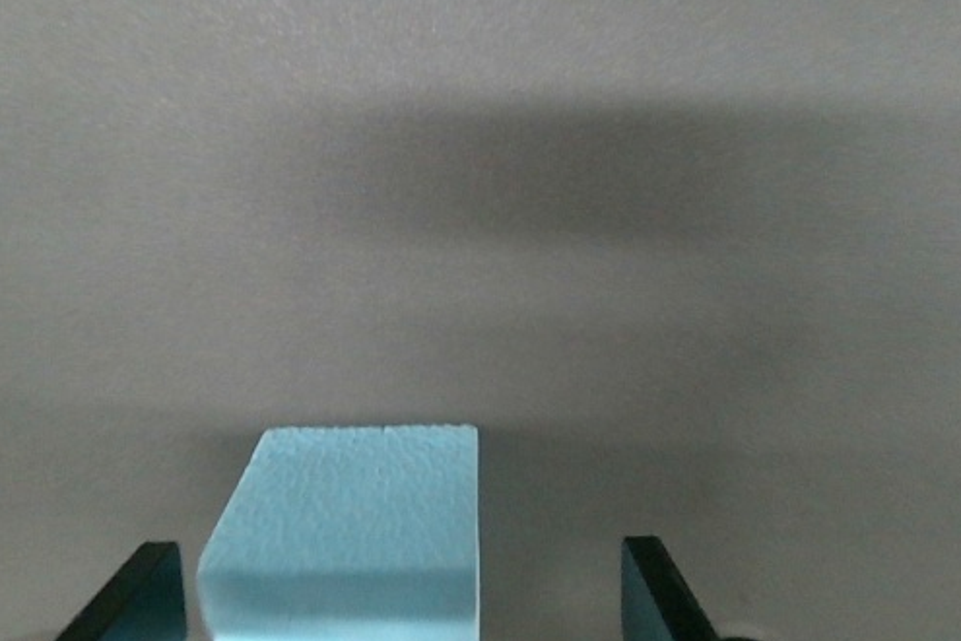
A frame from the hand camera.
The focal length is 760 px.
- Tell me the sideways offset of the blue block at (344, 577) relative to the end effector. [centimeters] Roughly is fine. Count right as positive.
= -1
